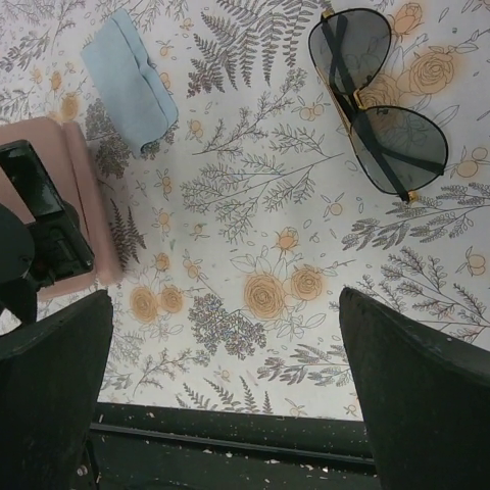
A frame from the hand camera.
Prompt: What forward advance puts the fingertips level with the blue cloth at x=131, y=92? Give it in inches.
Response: 11.6 inches

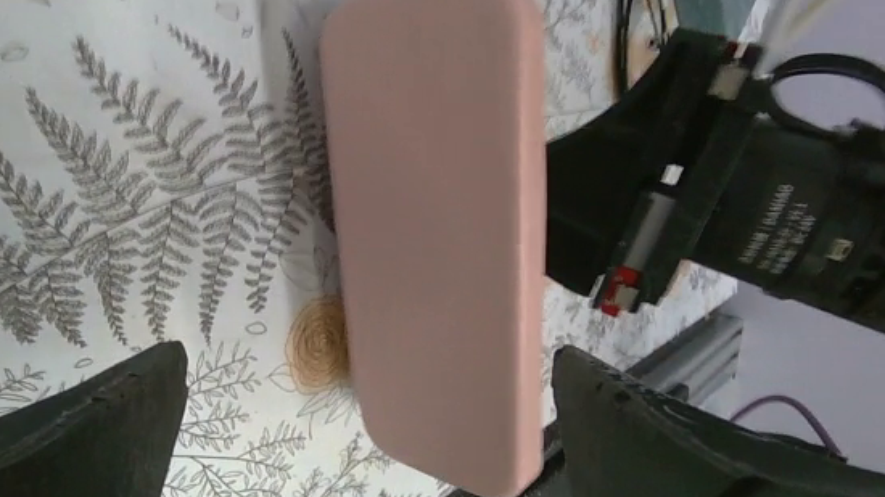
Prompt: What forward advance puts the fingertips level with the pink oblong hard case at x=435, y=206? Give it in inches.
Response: 2.3 inches

